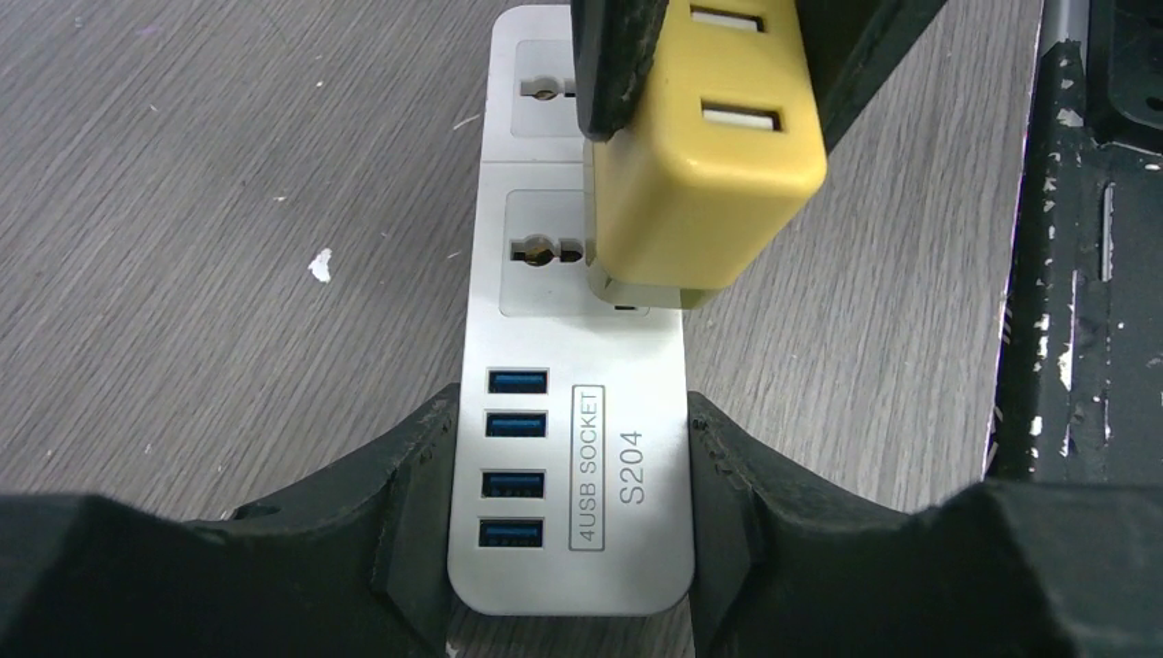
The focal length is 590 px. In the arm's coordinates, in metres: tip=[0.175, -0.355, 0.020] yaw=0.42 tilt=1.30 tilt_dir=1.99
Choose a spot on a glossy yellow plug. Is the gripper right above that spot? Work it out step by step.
Glossy yellow plug: at (704, 177)
Where the gripper would land: (571, 403)
Error right in the image ≈ 0.015 m
Error up in the image ≈ 0.004 m
Image right, in the arm's axes = (cos(yaw), sin(yaw)) = (cos(0.42), sin(0.42)) = (0.913, 0.408)
Image up, in the arm's axes = (-sin(yaw), cos(yaw)) = (-0.408, 0.913)
Move = error right × image right + error up × image up = 0.015 × (0.913, 0.408) + 0.004 × (-0.408, 0.913) = (0.012, 0.010) m
New position = tip + move = (0.175, -0.355) + (0.012, 0.010) = (0.187, -0.345) m
Length of the move = √(0.012² + 0.010²) = 0.016 m
Lined up (within 0.02 m)? 0.016 < 0.02, so yes
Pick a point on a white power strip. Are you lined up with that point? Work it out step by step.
White power strip: at (571, 538)
Where the gripper would land: (571, 403)
Error right in the image ≈ 0.000 m
Error up in the image ≈ -0.035 m
Image right, in the arm's axes = (cos(yaw), sin(yaw)) = (cos(0.42), sin(0.42)) = (0.913, 0.408)
Image up, in the arm's axes = (-sin(yaw), cos(yaw)) = (-0.408, 0.913)
Move = error right × image right + error up × image up = 0.000 × (0.913, 0.408) + (-0.035) × (-0.408, 0.913) = (0.014, -0.032) m
New position = tip + move = (0.175, -0.355) + (0.014, -0.032) = (0.189, -0.387) m
Length of the move = √(0.014² + (-0.032)²) = 0.035 m
Lined up (within 0.02 m)? 0.035 ≥ 0.02, so no
